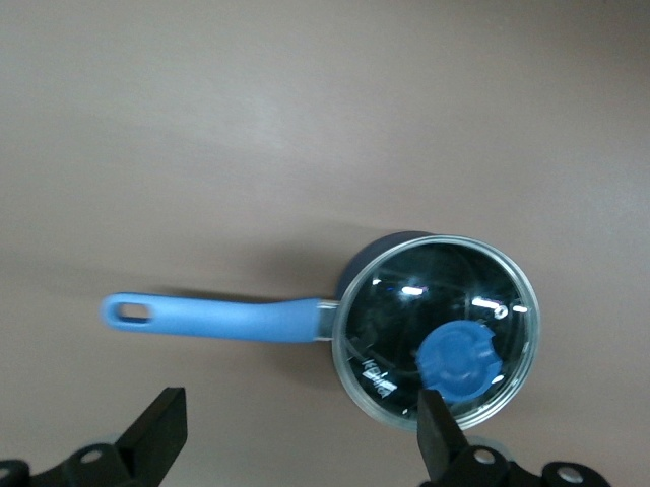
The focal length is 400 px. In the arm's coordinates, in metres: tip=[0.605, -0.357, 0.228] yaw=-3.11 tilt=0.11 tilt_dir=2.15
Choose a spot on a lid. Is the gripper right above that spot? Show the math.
Lid: pixel (439, 315)
Spot straight below the gripper: (303, 266)
Gap right in the picture ≈ 0.110 m
Gap up in the picture ≈ -0.024 m
Picture right, in the arm's axes = (cos(yaw), sin(yaw)) = (cos(-3.11), sin(-3.11)) = (-1.000, -0.032)
Picture up, in the arm's axes = (-sin(yaw), cos(yaw)) = (0.032, -1.000)
Move = gap right × picture right + gap up × picture up = 0.110 × (-1.000, -0.032) + (-0.024) × (0.032, -1.000) = (-0.111, 0.020) m
Goal = tip + move = (0.605, -0.357) + (-0.111, 0.020) = (0.494, -0.337) m
Length of the move = √((-0.111)² + 0.020²) = 0.113 m
Lined up (within 0.02 m)? 0.113 ≥ 0.02, so no
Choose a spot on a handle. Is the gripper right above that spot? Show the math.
Handle: pixel (289, 322)
Spot straight below the gripper: (303, 266)
Gap right in the picture ≈ -0.012 m
Gap up in the picture ≈ -0.026 m
Picture right, in the arm's axes = (cos(yaw), sin(yaw)) = (cos(-3.11), sin(-3.11)) = (-1.000, -0.032)
Picture up, in the arm's axes = (-sin(yaw), cos(yaw)) = (0.032, -1.000)
Move = gap right × picture right + gap up × picture up = -0.012 × (-1.000, -0.032) + (-0.026) × (0.032, -1.000) = (0.011, 0.026) m
Goal = tip + move = (0.605, -0.357) + (0.011, 0.026) = (0.616, -0.331) m
Length of the move = √(0.011² + 0.026²) = 0.028 m
Lined up (within 0.02 m)? 0.028 ≥ 0.02, so no
